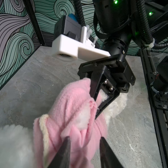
### What is the depth value of the pink shirt at (68, 113) (inches)? Number only.
4.0

### Need to know if the spot at (78, 83) is further from the camera than the spot at (65, 36). Return a boolean.
True

### Tell me the distance from the viewpoint to the spot at (50, 135). (Unit: inches) Number only.
3.8

### How far apart, point to point, are the pink shirt at (68, 113) and the spot at (116, 124) (inches)? Number only.
12.2

### Camera distance of the spot at (6, 95) (inches)? Number only.
17.9

